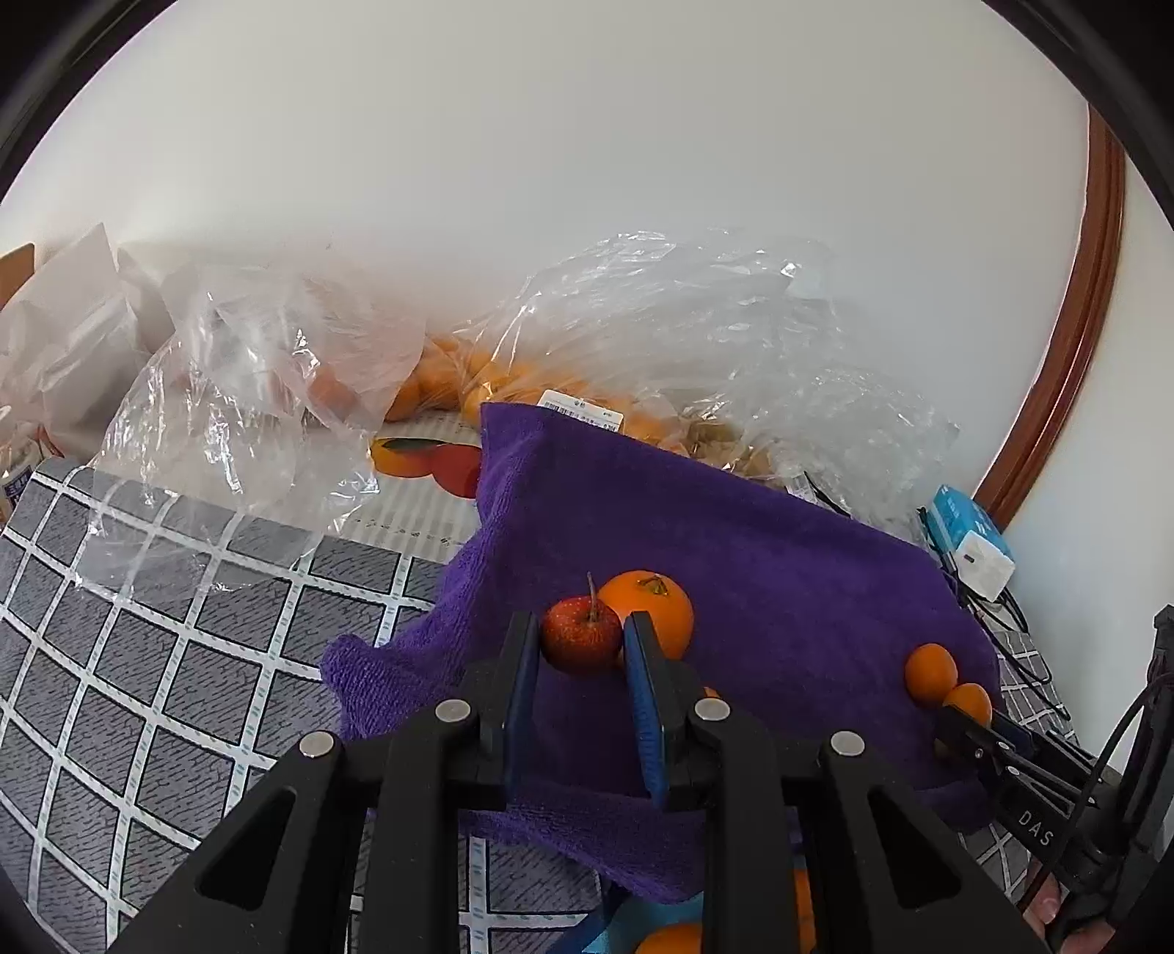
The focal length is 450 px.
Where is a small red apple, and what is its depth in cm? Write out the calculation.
Location: (580, 627)
Edges: (556, 603), (610, 665)
Apparent size = √((610 − 556)² + (665 − 603)²) = 82 px
True size ≈ 2.2 cm
Depth = focal length × true size ÷ apparent size = 450 × 2.2 ÷ 82 = 12.1 cm
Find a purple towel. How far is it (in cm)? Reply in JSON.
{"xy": [813, 607], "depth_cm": 24.6}
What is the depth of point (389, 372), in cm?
22.8
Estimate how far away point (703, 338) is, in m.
0.326
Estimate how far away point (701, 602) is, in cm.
22.2
